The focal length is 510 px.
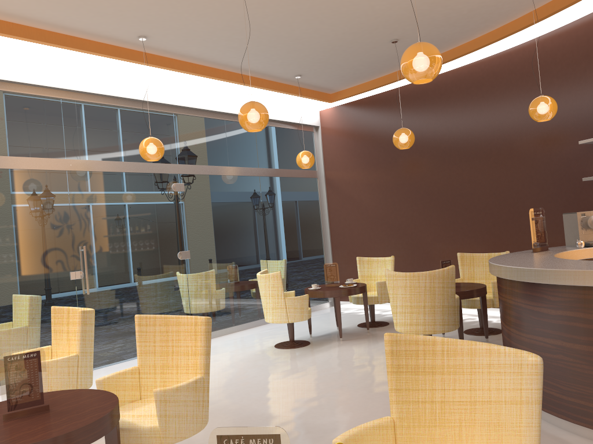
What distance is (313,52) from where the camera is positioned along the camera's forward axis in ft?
23.8

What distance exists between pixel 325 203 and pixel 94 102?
4709 mm

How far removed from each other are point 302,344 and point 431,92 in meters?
4.53

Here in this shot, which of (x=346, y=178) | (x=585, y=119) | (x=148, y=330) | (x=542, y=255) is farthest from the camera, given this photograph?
(x=346, y=178)

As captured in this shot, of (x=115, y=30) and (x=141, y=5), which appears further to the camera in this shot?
(x=115, y=30)

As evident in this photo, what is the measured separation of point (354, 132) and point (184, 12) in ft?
14.7

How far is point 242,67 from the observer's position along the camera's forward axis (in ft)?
25.0

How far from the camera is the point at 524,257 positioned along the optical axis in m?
4.38

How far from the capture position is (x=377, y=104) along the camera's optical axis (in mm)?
9064

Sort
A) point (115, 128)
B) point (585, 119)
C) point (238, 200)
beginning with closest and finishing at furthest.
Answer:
point (585, 119)
point (115, 128)
point (238, 200)

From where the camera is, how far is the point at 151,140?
238 inches

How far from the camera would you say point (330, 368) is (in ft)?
18.0

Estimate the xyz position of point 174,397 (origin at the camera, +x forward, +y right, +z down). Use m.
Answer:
(2.91, -0.69, 1.00)

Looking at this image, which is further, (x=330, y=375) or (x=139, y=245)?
(x=139, y=245)

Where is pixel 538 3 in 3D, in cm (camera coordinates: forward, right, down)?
(623, 293, -266)

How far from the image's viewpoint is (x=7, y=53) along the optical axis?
19.2ft

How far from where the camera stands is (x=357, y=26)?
6.44 m

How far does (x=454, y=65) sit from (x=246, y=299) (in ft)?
16.3

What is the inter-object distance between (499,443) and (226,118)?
23.4 feet

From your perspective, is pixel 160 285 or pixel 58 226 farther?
pixel 160 285

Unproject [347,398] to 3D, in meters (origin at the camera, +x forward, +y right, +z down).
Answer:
(4.49, 0.44, 1.54)

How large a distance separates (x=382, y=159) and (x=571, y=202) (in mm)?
3289

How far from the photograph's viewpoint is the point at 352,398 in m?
4.48
